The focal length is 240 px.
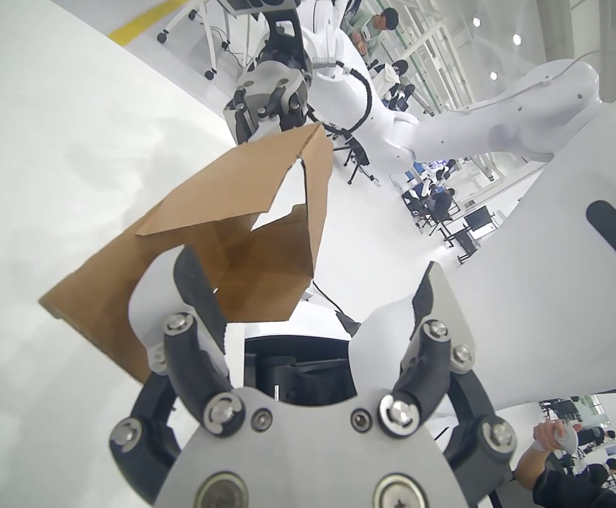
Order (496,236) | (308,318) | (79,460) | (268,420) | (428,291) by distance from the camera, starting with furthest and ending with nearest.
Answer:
1. (308,318)
2. (496,236)
3. (79,460)
4. (428,291)
5. (268,420)

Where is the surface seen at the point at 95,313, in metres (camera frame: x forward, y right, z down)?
(0.094, -0.087, 0.024)

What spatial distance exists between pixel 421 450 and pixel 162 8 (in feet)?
10.257

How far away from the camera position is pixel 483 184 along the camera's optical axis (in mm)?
4890

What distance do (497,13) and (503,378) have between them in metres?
6.388

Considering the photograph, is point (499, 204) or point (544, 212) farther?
point (499, 204)

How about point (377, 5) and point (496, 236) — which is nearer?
point (496, 236)

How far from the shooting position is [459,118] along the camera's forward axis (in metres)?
0.383

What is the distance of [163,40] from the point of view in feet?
5.317

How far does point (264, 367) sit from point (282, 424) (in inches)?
29.28

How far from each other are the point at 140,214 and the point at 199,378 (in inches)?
12.32

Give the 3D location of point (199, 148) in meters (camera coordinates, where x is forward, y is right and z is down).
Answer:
(0.447, -0.206, -0.202)

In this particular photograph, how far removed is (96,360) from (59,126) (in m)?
0.287

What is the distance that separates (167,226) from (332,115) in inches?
13.30

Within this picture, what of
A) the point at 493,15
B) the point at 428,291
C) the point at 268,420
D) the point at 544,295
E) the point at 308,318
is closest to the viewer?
the point at 268,420

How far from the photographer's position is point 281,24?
0.792 feet

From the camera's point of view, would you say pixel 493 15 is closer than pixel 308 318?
No

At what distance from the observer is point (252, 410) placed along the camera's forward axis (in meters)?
0.061

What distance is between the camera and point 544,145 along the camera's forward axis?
0.318 metres

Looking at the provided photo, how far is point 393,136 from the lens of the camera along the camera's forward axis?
42.5cm

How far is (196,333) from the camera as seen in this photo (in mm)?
76

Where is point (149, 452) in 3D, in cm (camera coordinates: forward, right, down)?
(6.1, -4.3, 5.4)

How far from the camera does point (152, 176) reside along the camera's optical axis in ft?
1.123
